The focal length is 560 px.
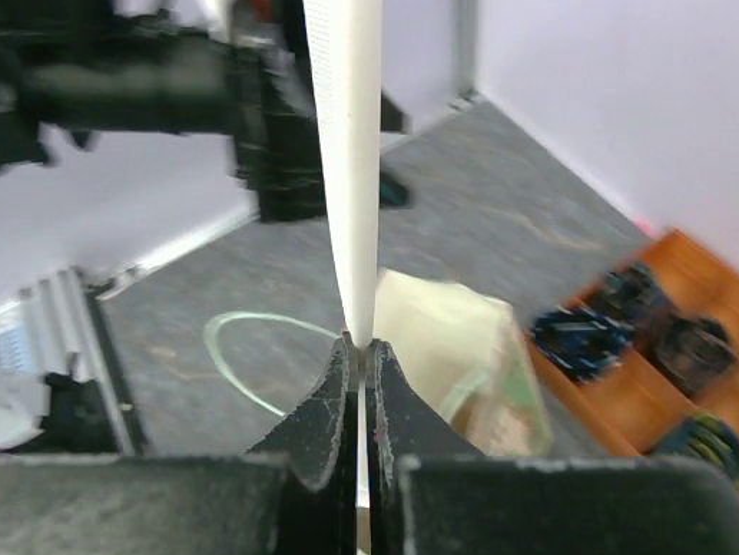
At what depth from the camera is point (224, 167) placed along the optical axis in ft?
2.882

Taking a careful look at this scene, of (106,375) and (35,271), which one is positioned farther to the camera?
(35,271)

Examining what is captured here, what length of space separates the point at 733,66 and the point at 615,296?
0.870 feet

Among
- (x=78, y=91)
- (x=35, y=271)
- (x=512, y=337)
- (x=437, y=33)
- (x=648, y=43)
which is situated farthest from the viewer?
(x=437, y=33)

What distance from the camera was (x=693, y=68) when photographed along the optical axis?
60.5 cm

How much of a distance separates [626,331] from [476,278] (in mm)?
215

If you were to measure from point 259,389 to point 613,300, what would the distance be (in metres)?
0.441

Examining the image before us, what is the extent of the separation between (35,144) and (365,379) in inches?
11.02

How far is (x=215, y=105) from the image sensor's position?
0.976ft

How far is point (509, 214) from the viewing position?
2.686 feet

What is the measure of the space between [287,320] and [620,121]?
0.519 meters

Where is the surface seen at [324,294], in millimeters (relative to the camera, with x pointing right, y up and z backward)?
(-63, -24, -781)

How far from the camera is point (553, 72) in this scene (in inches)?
31.76

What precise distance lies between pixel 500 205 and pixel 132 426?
1.925 feet

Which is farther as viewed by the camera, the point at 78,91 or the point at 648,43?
the point at 648,43

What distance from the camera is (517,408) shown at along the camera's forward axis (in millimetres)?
470

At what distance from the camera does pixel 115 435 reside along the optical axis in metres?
0.688

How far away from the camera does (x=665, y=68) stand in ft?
2.094

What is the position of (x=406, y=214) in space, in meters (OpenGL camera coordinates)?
(0.055, 0.095, -0.843)

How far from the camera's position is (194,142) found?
0.822 meters

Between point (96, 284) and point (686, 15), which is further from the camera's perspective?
point (96, 284)

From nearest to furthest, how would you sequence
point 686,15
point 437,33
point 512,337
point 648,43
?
point 512,337
point 686,15
point 648,43
point 437,33

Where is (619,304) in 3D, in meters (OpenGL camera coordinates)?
(0.284, -0.031, -0.634)
